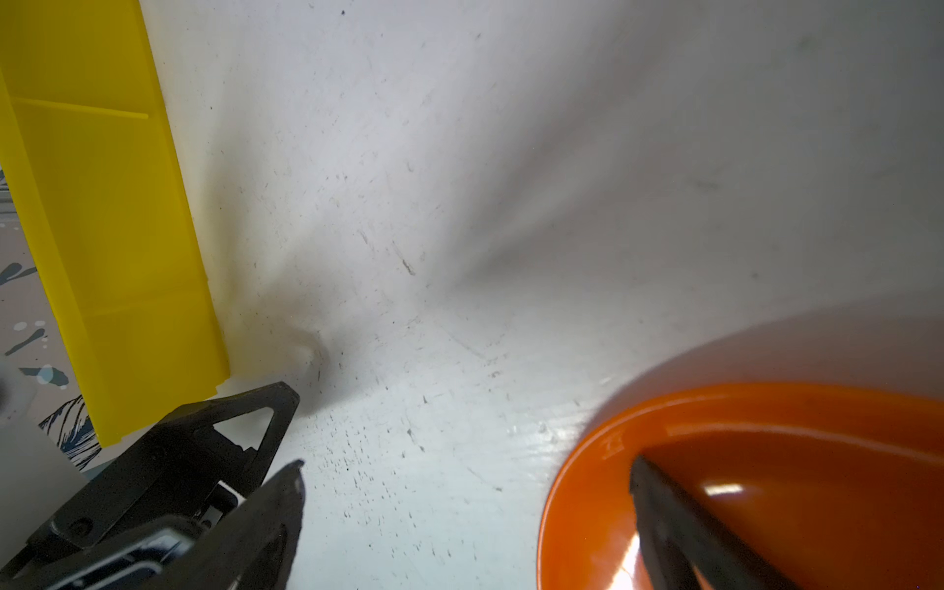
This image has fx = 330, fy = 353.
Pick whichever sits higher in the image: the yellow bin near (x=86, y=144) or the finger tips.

the yellow bin near (x=86, y=144)

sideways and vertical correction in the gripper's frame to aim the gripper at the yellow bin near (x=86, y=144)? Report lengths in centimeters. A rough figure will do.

left: 30, up: 7

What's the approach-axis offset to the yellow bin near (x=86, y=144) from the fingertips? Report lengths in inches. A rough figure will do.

8

